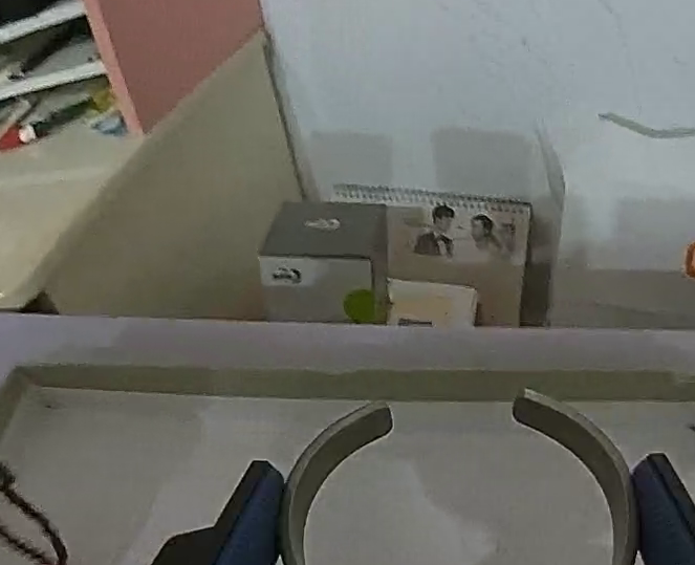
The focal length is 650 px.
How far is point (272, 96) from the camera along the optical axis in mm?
720

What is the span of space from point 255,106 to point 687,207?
465mm

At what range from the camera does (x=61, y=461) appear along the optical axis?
257mm

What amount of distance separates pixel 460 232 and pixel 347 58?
0.817ft

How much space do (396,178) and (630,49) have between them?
31.9cm

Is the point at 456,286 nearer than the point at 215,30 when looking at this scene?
No

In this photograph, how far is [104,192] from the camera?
1.549 ft

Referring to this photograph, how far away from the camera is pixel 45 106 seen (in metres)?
0.61

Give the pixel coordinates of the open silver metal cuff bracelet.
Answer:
(462, 547)

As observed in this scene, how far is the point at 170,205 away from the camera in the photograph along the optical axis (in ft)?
1.81

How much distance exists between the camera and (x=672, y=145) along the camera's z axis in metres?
0.58

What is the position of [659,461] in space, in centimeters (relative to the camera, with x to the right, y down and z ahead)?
(5.3, 3.1, 9.8)

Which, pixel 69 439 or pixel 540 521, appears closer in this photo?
pixel 540 521

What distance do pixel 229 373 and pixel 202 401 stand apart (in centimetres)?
1.9

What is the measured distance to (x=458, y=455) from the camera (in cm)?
21.6

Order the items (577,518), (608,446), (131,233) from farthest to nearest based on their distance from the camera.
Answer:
(131,233) → (577,518) → (608,446)

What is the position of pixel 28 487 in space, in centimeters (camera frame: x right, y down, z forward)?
(-14.5, 8.7, 25.2)

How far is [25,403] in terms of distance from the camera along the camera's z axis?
0.911 ft
